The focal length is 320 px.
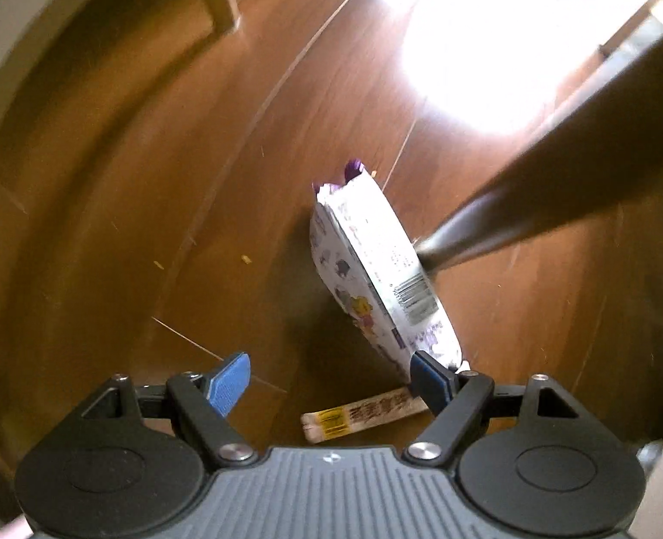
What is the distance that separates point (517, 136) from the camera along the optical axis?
1.035 feet

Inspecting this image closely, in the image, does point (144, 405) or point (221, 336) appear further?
point (221, 336)

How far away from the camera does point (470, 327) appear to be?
0.291 meters

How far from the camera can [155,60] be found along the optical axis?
1.066 ft

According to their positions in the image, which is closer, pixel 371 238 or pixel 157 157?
pixel 371 238

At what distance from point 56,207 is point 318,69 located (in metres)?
0.376

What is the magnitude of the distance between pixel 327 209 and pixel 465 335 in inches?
6.99

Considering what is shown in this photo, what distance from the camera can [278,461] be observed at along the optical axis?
5.5cm

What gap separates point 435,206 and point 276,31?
0.979 feet

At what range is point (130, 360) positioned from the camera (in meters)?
0.291

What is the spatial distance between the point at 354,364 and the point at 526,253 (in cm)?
21.5

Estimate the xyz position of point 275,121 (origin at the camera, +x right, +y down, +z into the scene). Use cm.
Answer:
(-5.9, -15.8, 31.7)

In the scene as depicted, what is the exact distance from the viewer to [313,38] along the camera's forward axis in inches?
12.91

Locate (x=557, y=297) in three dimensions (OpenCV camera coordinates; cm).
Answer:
(25.0, 2.9, 29.4)

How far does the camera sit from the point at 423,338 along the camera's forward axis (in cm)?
23.7

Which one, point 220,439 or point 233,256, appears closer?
point 220,439

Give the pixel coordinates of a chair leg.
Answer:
(528, 203)

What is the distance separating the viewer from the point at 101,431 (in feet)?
0.178
